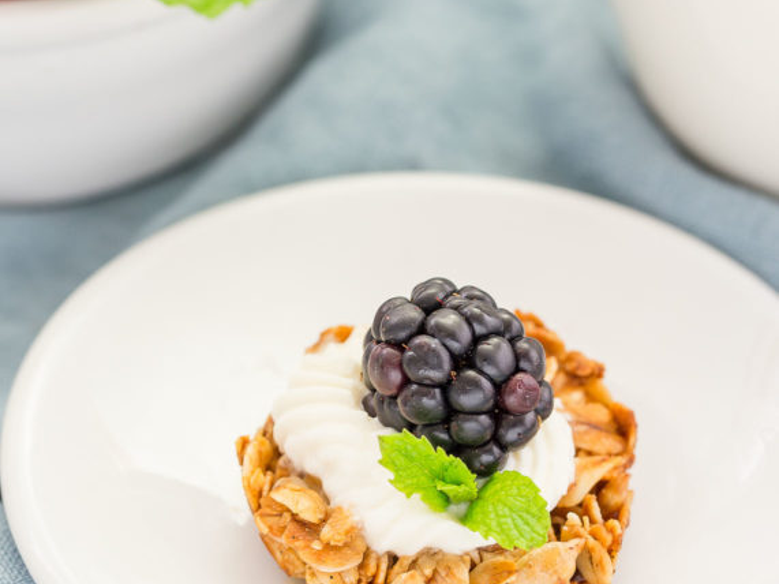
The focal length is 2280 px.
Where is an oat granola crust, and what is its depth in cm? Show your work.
Location: (474, 572)
Endpoints: (274, 558), (629, 486)
Size in the image = √((629 - 274)² + (558 - 486)²) = 362 px
Real size ≈ 5.0 cm
Distance = focal length · real size / size in the image = 2280 · 5.0 / 362 = 31.5 cm
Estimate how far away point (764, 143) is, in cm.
36.2
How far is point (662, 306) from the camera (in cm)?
35.5
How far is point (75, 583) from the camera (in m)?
0.32
